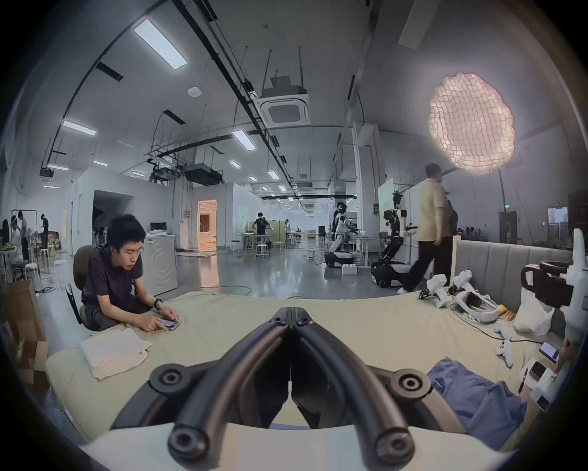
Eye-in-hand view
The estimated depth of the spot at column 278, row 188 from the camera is 7.74 m.
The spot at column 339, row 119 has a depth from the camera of 5.17 m.
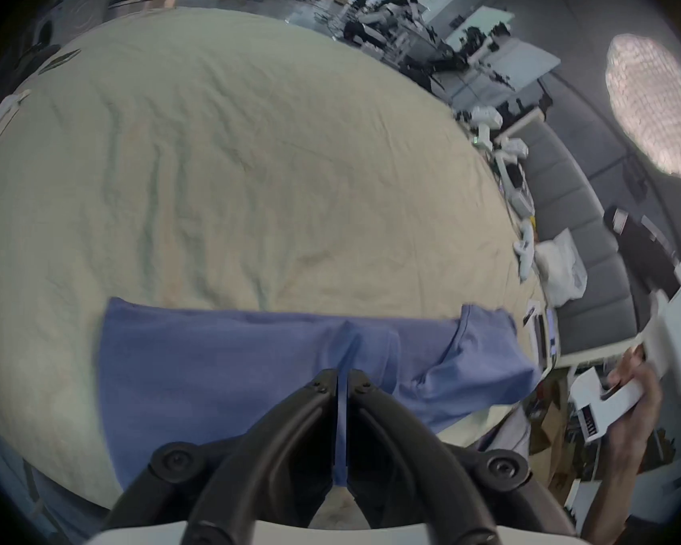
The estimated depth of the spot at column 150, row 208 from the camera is 0.13 m.
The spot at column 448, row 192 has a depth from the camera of 0.38 m.
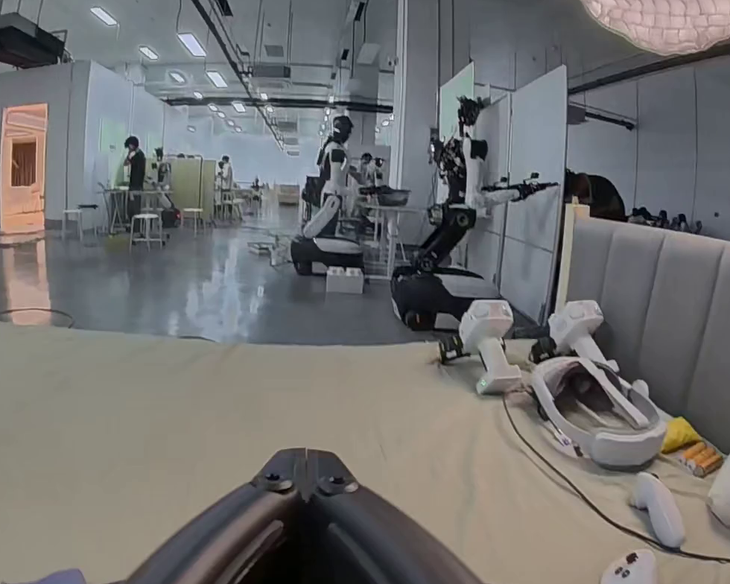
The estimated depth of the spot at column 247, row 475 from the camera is 0.52 m.
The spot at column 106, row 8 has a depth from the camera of 5.19 m.
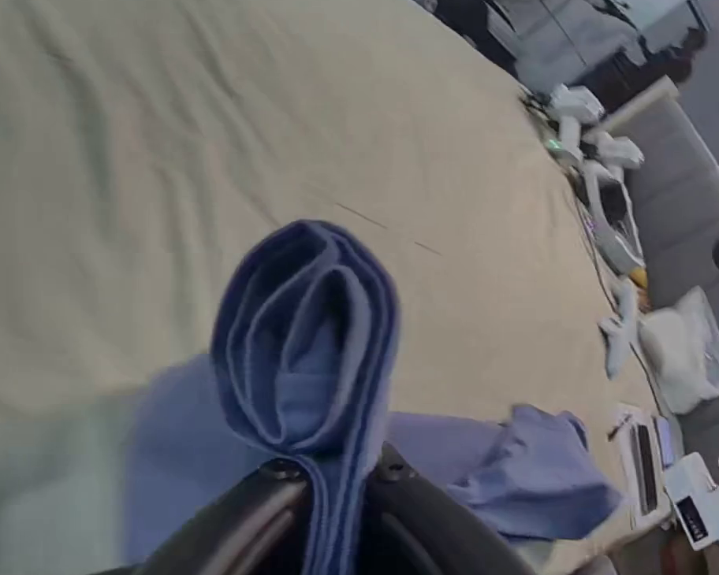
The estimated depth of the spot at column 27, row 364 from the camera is 0.20 m.
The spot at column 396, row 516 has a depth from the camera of 0.08 m.
